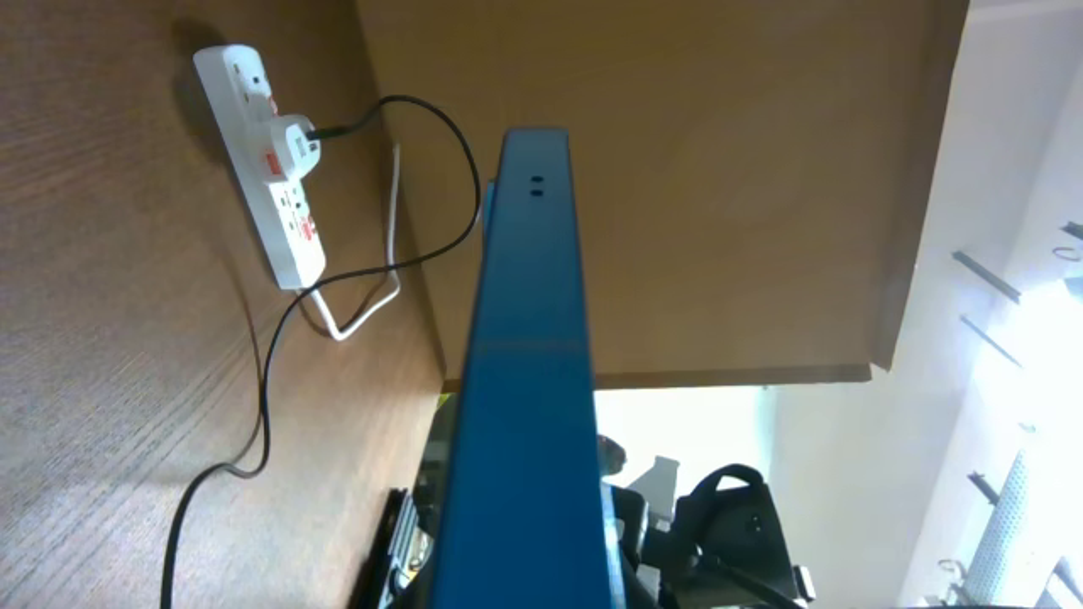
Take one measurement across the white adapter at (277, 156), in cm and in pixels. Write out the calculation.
Real size ≈ 20.5 cm
Edge pixels: (235, 46), (321, 272)
Apparent size = √((321 − 235)² + (272 − 46)²) = 242 px
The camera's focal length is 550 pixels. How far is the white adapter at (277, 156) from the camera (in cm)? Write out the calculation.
Depth = focal length × real size ÷ apparent size = 550 × 20.5 ÷ 242 = 46.6 cm
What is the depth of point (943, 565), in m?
2.999
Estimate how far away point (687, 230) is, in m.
0.868
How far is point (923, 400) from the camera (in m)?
2.711
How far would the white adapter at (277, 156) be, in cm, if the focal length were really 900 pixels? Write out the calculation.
Depth = focal length × real size ÷ apparent size = 900 × 20.5 ÷ 242 = 76.2 cm
